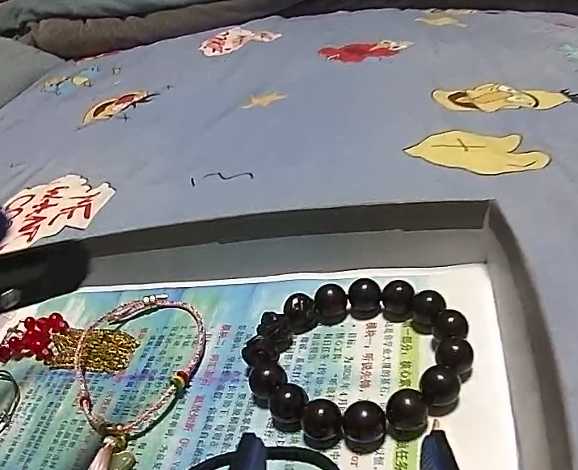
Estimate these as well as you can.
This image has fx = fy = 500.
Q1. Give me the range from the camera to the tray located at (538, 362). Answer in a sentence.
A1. The tray located at (538, 362) sits 136 mm from the camera.

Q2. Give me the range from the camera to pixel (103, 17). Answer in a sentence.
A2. Pixel (103, 17) sits 1100 mm from the camera.

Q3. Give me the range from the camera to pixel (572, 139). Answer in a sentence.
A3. Pixel (572, 139) sits 330 mm from the camera.

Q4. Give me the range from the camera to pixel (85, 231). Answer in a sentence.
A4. Pixel (85, 231) sits 348 mm from the camera.

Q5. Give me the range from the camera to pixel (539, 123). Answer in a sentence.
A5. Pixel (539, 123) sits 364 mm from the camera.

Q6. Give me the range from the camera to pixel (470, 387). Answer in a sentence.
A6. Pixel (470, 387) sits 163 mm from the camera.

